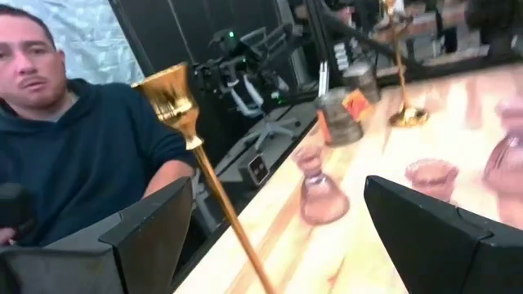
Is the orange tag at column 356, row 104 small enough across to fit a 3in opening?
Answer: yes
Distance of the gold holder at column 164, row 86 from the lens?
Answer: 13.4cm
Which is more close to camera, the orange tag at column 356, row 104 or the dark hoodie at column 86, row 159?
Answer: the orange tag
